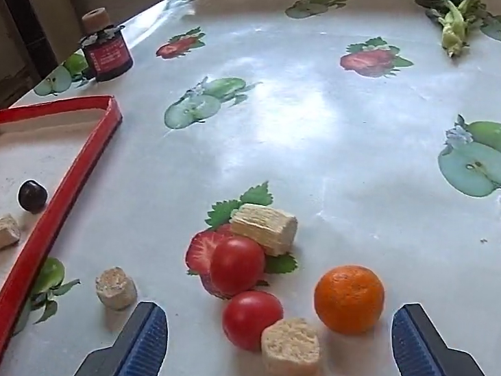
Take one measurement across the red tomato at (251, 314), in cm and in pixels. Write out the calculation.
Physical span ~ 3.1 cm
Edges: (232, 342), (267, 292)
Span in pixels = sqrt((267 - 232)**2 + (342 - 292)**2) = 61 px
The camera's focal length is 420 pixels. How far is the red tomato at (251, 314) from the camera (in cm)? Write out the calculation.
Distance from the camera = focal length * physical span / span in pixels = 420 * 3.1 / 61 = 21.3 cm
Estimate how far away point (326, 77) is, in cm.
40.1
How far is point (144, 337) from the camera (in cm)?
9.9
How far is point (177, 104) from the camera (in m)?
0.421
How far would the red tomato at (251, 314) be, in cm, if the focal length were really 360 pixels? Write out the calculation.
Distance from the camera = focal length * physical span / span in pixels = 360 * 3.1 / 61 = 18.3 cm
